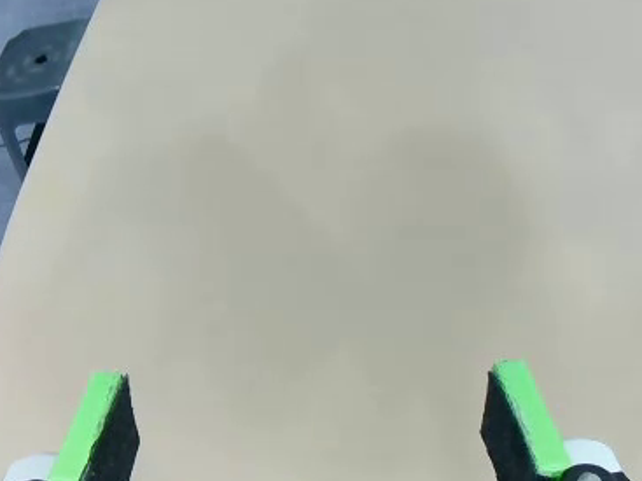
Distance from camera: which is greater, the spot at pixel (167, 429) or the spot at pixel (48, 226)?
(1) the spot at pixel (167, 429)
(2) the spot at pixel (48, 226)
2
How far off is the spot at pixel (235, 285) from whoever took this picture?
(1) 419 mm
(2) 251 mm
1
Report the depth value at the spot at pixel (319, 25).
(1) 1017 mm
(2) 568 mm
2
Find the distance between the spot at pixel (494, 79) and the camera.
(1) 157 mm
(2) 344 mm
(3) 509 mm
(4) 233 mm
3
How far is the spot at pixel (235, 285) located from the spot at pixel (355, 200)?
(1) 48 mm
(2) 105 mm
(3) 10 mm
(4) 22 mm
2
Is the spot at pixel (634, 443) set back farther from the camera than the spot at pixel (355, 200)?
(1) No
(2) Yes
1
